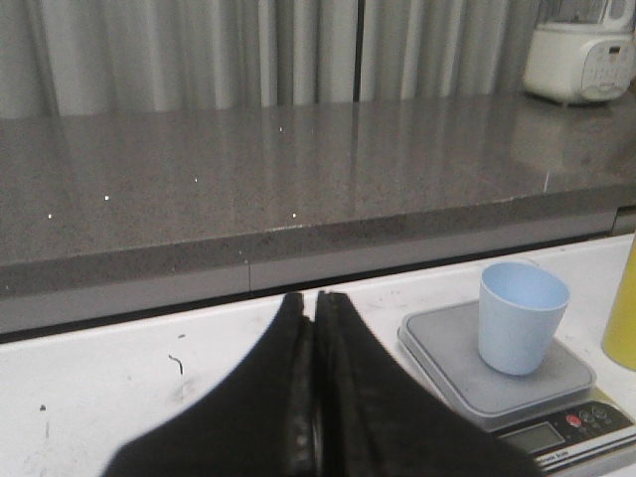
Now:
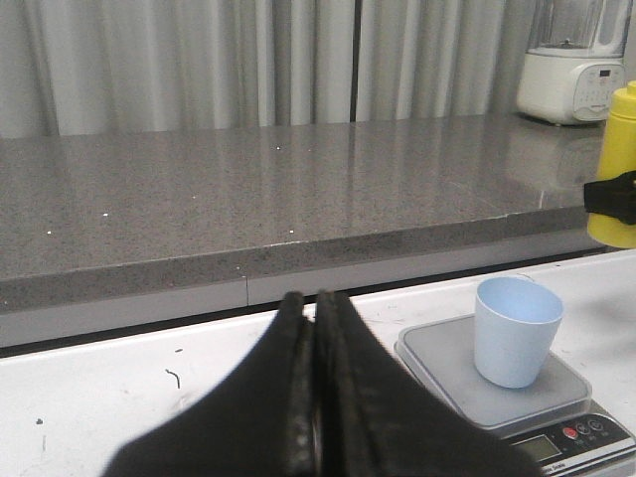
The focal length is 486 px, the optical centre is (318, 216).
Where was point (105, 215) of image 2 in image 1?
[106, 198]
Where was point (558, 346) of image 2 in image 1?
[563, 332]
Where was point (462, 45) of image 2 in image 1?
[469, 22]
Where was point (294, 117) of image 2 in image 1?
[297, 97]
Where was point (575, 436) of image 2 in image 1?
[579, 424]
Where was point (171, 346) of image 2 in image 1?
[173, 331]
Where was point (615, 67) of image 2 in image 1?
[625, 43]
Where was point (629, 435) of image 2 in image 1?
[633, 423]
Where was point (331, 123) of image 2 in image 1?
[334, 104]
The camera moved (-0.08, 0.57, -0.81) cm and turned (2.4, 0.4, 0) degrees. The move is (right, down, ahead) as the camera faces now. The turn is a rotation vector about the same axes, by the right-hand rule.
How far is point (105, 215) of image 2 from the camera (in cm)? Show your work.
In image 1: (106, 198)
Lens distortion: small
Corrected for the turn = (106, 198) rotated by (-2.4, -0.4, 0) degrees = (102, 218)
Parallax in x = 102 - 105 = -3 px, too small to triangulate
Estimated depth ≈ 67.5 cm
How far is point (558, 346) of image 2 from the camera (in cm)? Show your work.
In image 1: (563, 332)
Lens distortion: small
Corrected for the turn = (563, 332) rotated by (-2.4, -0.4, 0) degrees = (561, 353)
Parallax in y = 353 - 346 = 7 px, too small to triangulate
Estimated depth ≈ 57.6 cm
